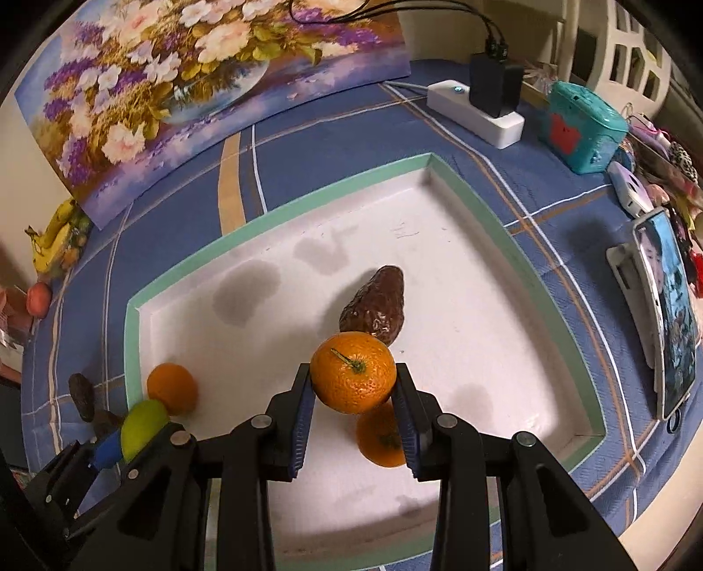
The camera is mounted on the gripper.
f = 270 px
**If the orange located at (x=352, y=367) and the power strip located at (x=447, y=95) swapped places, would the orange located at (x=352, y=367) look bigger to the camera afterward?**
no

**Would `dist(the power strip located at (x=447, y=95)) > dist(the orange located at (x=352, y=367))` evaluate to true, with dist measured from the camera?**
yes

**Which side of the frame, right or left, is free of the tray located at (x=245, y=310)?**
right

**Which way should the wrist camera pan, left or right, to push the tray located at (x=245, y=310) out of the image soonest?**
right

